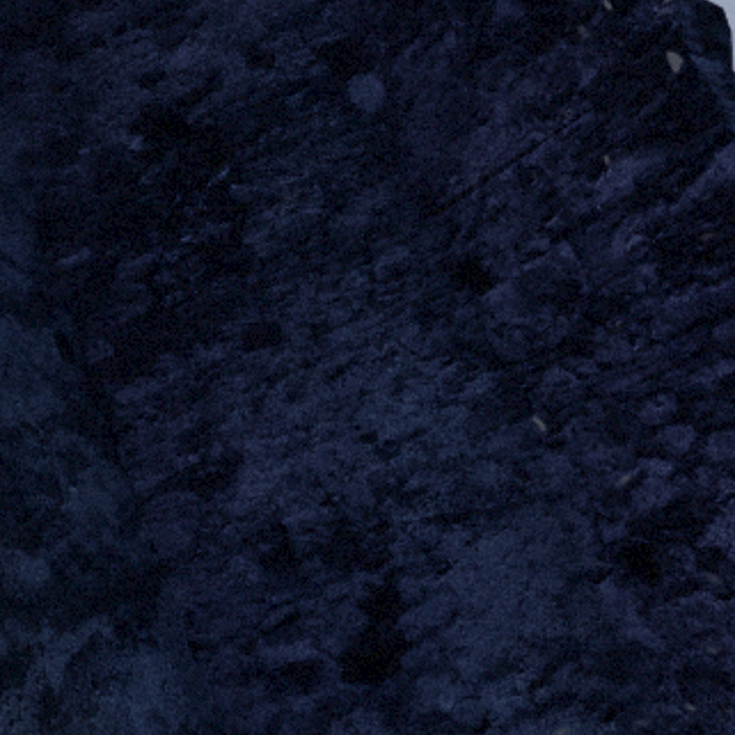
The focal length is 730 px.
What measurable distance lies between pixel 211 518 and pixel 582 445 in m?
1.86

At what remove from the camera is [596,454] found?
132 inches

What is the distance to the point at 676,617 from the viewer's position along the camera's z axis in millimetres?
3221

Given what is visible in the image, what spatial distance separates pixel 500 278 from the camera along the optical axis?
3531mm

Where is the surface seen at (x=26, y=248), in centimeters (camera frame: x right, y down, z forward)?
(-172, -62, 379)

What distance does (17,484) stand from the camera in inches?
116

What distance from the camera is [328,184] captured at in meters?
3.82

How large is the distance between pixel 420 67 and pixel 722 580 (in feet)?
8.97

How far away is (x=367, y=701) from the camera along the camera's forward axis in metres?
3.60

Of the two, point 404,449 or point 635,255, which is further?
point 404,449

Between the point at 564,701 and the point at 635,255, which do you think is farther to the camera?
the point at 564,701

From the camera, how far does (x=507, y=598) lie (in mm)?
3535

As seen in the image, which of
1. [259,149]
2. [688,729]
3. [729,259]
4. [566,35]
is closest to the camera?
[729,259]

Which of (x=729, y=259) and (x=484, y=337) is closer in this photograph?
(x=729, y=259)

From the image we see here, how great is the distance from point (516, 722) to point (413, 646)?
0.57 metres

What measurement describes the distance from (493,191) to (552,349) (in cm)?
81

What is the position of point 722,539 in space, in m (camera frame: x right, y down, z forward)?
(1.48, 0.70, 3.03)

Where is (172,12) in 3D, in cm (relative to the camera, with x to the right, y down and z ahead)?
(-108, -200, 402)

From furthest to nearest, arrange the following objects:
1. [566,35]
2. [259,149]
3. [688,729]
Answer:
[259,149] → [688,729] → [566,35]

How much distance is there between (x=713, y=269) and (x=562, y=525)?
1406 millimetres

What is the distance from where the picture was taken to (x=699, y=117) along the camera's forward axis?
2725mm

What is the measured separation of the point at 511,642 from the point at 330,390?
1471 mm

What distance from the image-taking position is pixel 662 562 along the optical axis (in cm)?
322
